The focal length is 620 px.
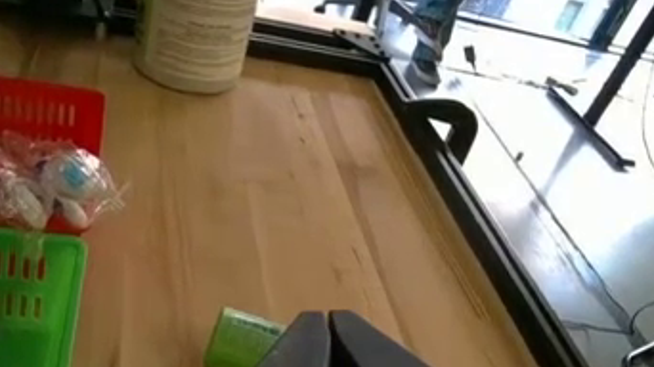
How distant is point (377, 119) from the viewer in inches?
25.79

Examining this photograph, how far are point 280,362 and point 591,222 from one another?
2.635 metres

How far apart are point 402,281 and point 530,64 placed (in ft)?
11.574

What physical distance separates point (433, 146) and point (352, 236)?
0.582ft

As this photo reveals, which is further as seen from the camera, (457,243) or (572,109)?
(572,109)

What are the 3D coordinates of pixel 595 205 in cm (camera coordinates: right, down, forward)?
(110.2, 9.6, 264.0)

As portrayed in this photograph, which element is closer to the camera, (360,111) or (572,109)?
(360,111)

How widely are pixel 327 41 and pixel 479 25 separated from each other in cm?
325.7

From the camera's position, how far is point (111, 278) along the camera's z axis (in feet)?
1.183

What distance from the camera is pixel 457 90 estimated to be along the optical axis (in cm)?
324.2

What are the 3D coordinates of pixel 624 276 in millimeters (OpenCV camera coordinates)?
(1036, 329, 2228)

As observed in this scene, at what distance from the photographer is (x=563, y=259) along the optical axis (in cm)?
220.3

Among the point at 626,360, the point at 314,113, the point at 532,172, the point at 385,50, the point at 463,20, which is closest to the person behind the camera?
the point at 314,113

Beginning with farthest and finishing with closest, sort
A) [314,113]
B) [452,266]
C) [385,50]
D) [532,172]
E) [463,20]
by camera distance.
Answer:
1. [463,20]
2. [532,172]
3. [385,50]
4. [314,113]
5. [452,266]

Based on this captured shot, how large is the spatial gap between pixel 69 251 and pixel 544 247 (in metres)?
2.146

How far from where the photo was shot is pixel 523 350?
424 mm

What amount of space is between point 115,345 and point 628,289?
2.182 meters

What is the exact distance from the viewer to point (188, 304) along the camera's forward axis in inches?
14.30

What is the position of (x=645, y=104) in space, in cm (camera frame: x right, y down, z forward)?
(188.1, -46.3, 385.6)

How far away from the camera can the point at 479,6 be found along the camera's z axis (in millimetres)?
3713

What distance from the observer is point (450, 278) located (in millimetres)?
468

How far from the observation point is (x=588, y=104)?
3564 millimetres
